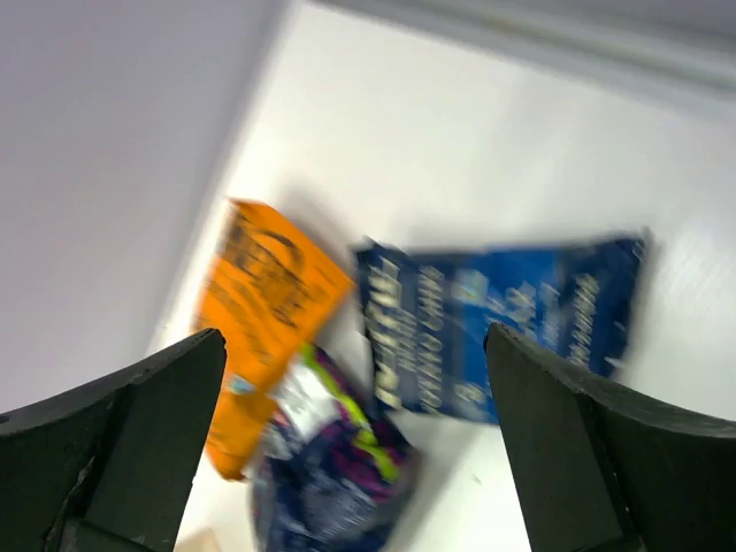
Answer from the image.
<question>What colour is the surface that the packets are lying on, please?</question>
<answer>White.</answer>
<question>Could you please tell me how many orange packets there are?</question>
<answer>There is one orange packet.</answer>
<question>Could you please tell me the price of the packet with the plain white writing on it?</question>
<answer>Sorry, I can't tell from the photo.</answer>
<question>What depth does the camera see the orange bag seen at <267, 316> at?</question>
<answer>43.1 centimetres.</answer>
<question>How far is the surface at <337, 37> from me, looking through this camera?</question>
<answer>49.1 centimetres.</answer>
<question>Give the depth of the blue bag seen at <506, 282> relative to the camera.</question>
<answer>29.6 centimetres.</answer>
